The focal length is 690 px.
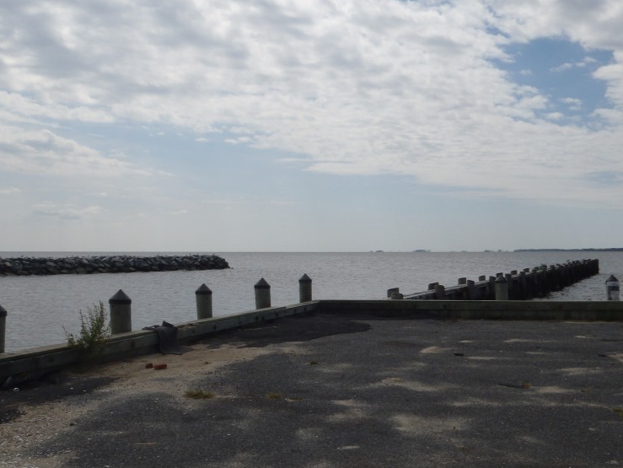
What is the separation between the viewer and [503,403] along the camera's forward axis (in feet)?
23.2

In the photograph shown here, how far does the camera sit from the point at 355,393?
7.68 m

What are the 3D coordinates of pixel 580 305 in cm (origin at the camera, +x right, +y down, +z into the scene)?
(615, 164, 1539)

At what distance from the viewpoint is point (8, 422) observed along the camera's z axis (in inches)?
264

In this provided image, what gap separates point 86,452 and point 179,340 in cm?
644

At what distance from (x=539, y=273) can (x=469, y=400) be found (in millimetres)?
33745

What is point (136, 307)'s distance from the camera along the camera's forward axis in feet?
124

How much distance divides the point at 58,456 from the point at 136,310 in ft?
101

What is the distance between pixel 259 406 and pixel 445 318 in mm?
9762

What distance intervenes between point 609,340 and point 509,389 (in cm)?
489

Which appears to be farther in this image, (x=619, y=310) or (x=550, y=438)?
(x=619, y=310)

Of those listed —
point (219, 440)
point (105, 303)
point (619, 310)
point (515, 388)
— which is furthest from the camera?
point (105, 303)

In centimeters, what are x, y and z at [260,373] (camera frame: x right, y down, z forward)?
(-66, 183, 899)

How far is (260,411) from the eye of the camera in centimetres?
690

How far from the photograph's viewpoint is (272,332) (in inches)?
529

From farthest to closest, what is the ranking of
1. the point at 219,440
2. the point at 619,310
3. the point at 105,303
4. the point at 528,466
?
1. the point at 105,303
2. the point at 619,310
3. the point at 219,440
4. the point at 528,466

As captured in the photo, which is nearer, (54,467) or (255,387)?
(54,467)

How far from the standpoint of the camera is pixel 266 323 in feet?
49.5

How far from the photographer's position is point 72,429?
20.9 ft

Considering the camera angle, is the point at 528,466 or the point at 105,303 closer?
the point at 528,466

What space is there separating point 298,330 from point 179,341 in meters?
2.59

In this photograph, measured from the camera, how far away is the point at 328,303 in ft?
59.1

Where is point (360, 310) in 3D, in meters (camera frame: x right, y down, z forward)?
(1.26, 1.98, 17.55)
